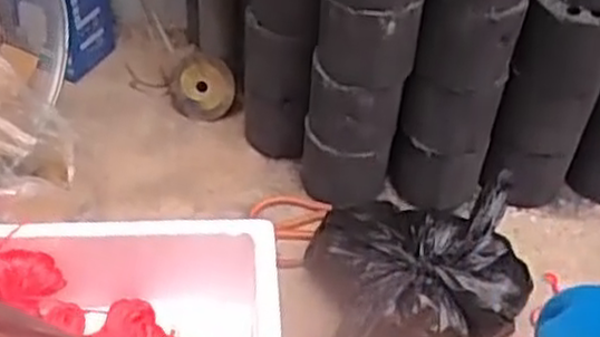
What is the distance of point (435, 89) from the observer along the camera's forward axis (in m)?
0.876

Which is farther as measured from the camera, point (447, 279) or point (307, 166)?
point (307, 166)

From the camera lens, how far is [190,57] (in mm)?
1096

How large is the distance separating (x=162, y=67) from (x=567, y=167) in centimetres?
55.3

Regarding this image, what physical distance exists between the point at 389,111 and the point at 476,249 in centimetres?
17.3

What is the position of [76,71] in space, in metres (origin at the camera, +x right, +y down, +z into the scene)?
(-0.321, -0.139, 1.139)

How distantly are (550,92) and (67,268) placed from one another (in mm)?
540

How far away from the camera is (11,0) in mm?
1097

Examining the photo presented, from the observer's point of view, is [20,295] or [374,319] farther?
[374,319]

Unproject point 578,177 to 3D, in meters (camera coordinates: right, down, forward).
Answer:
(0.341, 0.011, 1.004)

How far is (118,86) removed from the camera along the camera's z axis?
45.00 inches

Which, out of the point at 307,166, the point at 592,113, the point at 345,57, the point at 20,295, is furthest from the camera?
the point at 307,166

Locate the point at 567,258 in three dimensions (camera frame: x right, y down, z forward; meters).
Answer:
(0.310, 0.104, 0.952)

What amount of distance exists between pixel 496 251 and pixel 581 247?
0.154 meters

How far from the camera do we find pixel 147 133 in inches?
42.50

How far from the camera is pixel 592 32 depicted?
2.624ft

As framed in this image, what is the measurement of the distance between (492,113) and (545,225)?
17.5 cm

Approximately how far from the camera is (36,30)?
111.4cm

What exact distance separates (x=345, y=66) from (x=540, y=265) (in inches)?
13.13

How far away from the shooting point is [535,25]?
0.821 m

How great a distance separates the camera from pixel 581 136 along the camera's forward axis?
36.76 inches

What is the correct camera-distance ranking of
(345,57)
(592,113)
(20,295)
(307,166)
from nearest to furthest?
(20,295), (345,57), (592,113), (307,166)
